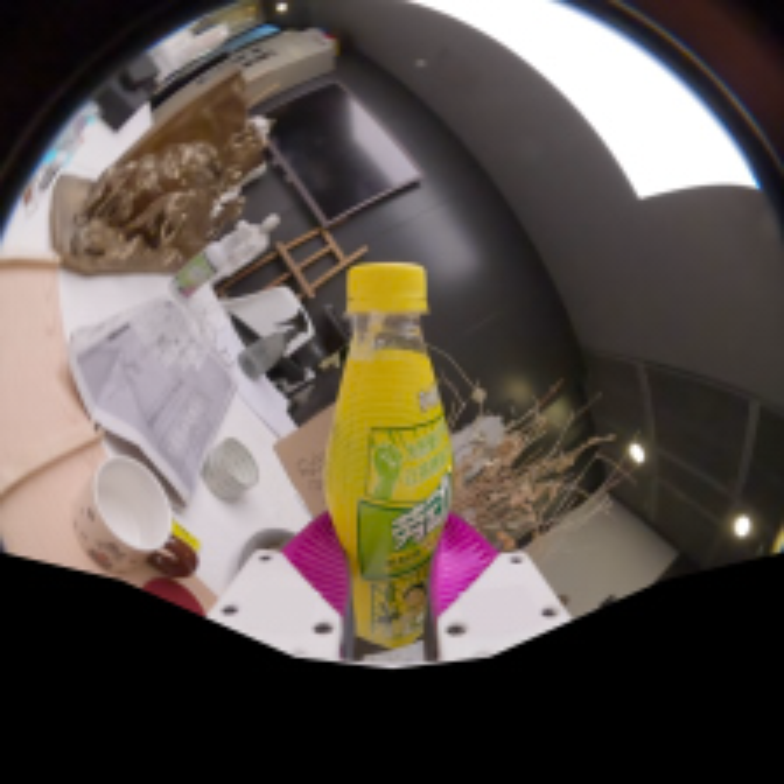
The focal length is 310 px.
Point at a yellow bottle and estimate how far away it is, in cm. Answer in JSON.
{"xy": [386, 470], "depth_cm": 10.0}
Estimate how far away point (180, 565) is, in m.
0.202
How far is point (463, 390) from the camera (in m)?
2.534
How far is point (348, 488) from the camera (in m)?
0.104
